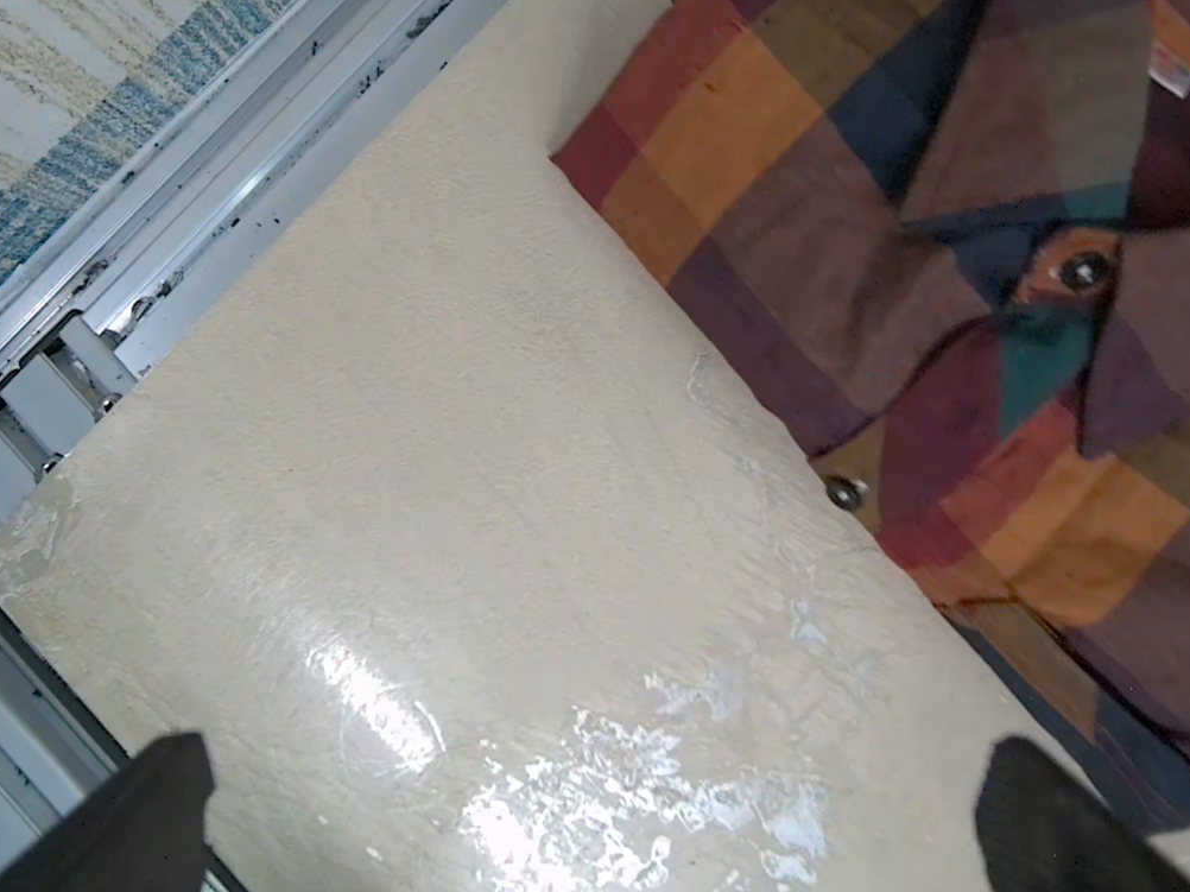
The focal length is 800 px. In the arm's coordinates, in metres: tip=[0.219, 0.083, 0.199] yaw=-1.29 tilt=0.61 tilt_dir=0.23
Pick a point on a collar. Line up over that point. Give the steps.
Collar: pixel (1172, 109)
Spot straight below the gripper: (570, 561)
Offset right in the picture ≈ 0.213 m
Offset up in the picture ≈ 0.146 m
Picture right, in the arm's axes = (cos(yaw), sin(yaw)) = (cos(-1.29), sin(-1.29)) = (0.277, -0.961)
Picture up, in the arm's axes = (-sin(yaw), cos(yaw)) = (0.961, 0.277)
Move = offset right × picture right + offset up × picture up = 0.213 × (0.277, -0.961) + 0.146 × (0.961, 0.277) = (0.199, -0.164) m
Goal = tip + move = (0.219, 0.083) + (0.199, -0.164) = (0.418, -0.081) m
Length of the move = √(0.199² + (-0.164)²) = 0.258 m
Lined up before moving (within 0.02 m)? 0.258 ≥ 0.02, so no
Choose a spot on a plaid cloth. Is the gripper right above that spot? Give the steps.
Plaid cloth: pixel (1006, 169)
Spot straight below the gripper: (570, 561)
Offset right in the picture ≈ 0.131 m
Offset up in the picture ≈ 0.113 m
Picture right, in the arm's axes = (cos(yaw), sin(yaw)) = (cos(-1.29), sin(-1.29)) = (0.277, -0.961)
Picture up, in the arm's axes = (-sin(yaw), cos(yaw)) = (0.961, 0.277)
Move = offset right × picture right + offset up × picture up = 0.131 × (0.277, -0.961) + 0.113 × (0.961, 0.277) = (0.145, -0.095) m
Goal = tip + move = (0.219, 0.083) + (0.145, -0.095) = (0.364, -0.012) m
Length of the move = √(0.145² + (-0.095)²) = 0.173 m
Lined up (within 0.02 m)? 0.173 ≥ 0.02, so no
